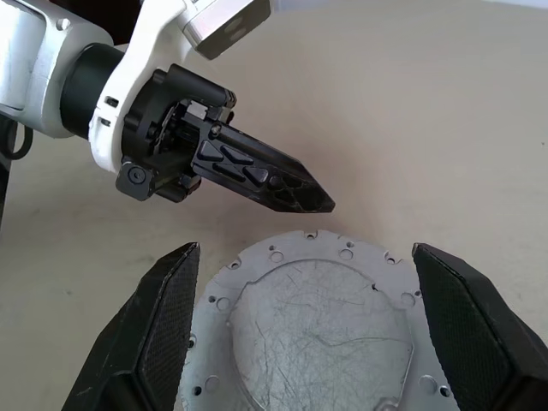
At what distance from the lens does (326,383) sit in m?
0.10

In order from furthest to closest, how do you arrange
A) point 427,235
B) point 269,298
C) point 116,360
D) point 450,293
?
point 427,235 → point 269,298 → point 450,293 → point 116,360

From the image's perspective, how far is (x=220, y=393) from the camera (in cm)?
10.1

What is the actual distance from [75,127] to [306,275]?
0.392ft

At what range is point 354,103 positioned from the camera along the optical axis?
11.63 inches

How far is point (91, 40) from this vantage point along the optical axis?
142mm

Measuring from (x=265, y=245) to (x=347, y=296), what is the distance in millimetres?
35

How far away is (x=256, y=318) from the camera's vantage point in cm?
10.8

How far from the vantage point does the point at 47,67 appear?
133 mm

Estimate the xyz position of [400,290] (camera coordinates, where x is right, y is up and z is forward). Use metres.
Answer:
(0.042, -0.028, 0.108)

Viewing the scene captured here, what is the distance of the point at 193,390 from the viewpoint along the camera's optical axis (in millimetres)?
102

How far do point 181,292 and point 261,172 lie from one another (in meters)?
0.07

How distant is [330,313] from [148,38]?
124mm

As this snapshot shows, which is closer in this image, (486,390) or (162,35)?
(486,390)

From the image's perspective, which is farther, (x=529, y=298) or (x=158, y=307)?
(x=529, y=298)

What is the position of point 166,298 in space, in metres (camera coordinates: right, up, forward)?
(-0.023, -0.021, 0.075)

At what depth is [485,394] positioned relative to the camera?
0.07 m

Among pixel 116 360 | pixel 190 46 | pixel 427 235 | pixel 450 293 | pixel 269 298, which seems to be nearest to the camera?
pixel 116 360

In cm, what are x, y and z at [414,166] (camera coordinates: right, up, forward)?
(10.1, 2.6, 23.4)

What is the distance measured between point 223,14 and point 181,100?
3.8cm

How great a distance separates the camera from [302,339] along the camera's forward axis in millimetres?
106
